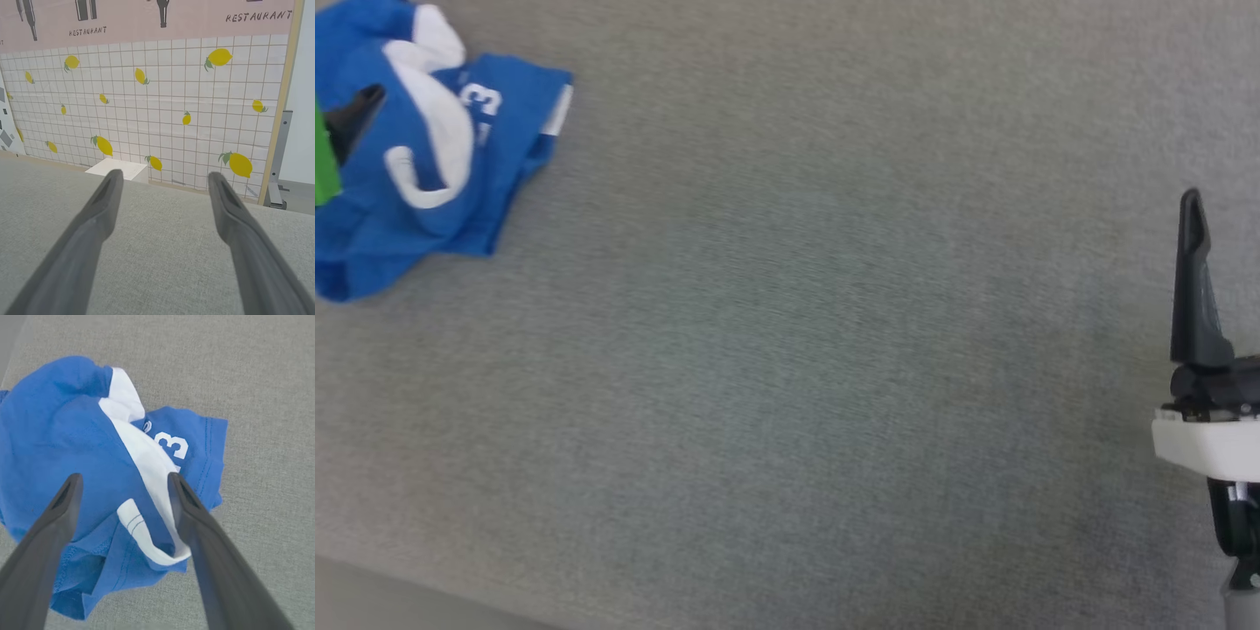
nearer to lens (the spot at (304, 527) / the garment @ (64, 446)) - the garment @ (64, 446)
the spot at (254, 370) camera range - 23.9 cm
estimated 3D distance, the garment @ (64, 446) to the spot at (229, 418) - 16.2 cm
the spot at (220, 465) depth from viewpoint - 19.4 cm
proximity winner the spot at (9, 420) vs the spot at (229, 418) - the spot at (9, 420)
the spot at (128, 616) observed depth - 19.9 cm
